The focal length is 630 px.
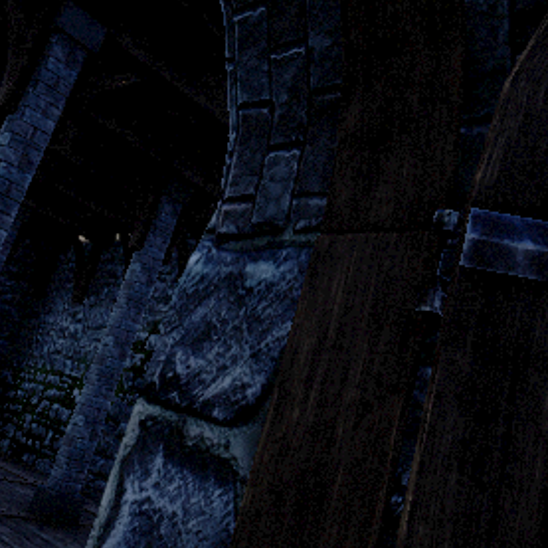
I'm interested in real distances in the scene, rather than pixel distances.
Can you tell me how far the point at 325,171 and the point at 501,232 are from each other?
0.77 m

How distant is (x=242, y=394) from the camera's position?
178 cm

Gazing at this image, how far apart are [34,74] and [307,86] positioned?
5.42 m

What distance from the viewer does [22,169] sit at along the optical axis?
21.0 ft

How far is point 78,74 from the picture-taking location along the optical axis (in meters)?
6.83

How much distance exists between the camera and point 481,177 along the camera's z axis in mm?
1256

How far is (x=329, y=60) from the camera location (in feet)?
6.28

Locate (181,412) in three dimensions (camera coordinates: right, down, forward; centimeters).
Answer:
(-27, 41, 192)

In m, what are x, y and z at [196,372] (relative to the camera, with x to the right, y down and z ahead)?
(-0.23, 0.30, 1.95)

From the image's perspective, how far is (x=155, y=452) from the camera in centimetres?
193

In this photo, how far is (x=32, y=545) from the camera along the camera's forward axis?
764 centimetres

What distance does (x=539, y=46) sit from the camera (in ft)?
4.34

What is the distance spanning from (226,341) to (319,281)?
1.22 feet

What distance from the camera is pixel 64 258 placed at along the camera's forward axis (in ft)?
59.4

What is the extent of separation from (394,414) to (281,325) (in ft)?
1.57

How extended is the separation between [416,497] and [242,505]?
0.63m

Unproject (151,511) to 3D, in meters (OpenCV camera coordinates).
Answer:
(-0.34, 0.67, 1.85)
